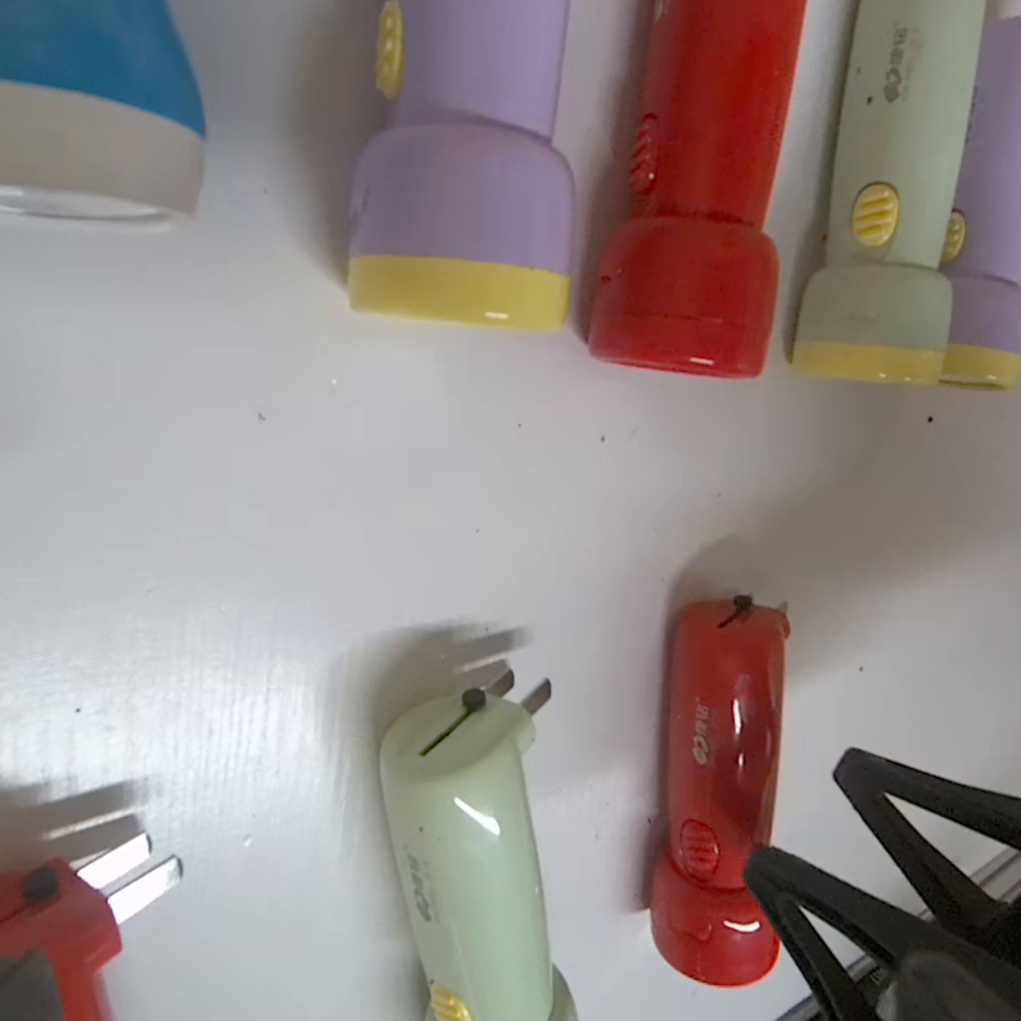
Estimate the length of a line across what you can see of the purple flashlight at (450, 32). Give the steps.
True size: about 3.5 cm
Opposite edges: (379, 28), (563, 39)
Size in the image = sqrt((563 - 379)^2 + (39 - 28)^2) = 184 px
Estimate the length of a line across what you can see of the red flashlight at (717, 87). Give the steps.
True size: about 3.6 cm
Opposite edges: (645, 74), (789, 100)
Size in the image = sqrt((789 - 645)^2 + (100 - 74)^2) = 146 px
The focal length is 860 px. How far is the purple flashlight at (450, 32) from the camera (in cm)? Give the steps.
Depth = focal length * true size / size in the image = 860 * 3.5 / 184 = 16.4 cm
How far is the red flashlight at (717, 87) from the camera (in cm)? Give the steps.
Depth = focal length * true size / size in the image = 860 * 3.6 / 146 = 21.2 cm
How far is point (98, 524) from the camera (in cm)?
16.6
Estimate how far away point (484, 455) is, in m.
0.22
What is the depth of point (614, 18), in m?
0.22
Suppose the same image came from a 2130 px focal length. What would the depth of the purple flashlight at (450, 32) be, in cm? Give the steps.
Depth = focal length * true size / size in the image = 2130 * 3.5 / 184 = 40.5 cm
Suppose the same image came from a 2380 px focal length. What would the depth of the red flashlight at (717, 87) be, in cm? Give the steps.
Depth = focal length * true size / size in the image = 2380 * 3.6 / 146 = 58.7 cm
